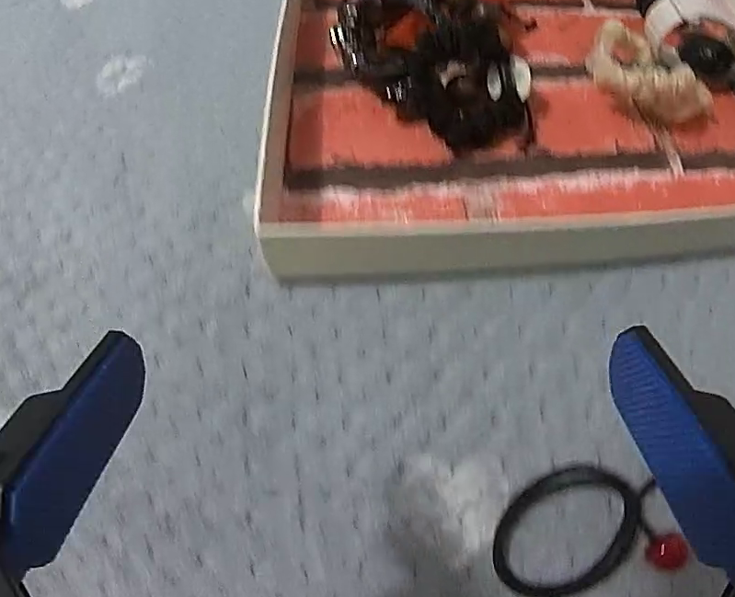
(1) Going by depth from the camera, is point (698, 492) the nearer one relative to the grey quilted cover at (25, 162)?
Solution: yep
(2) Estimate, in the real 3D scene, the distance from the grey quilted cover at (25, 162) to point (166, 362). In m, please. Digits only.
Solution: 0.16
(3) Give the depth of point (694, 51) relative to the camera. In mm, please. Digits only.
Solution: 289
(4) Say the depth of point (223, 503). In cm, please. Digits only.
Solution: 19
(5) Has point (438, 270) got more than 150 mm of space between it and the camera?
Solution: yep
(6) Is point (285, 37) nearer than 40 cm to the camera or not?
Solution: yep
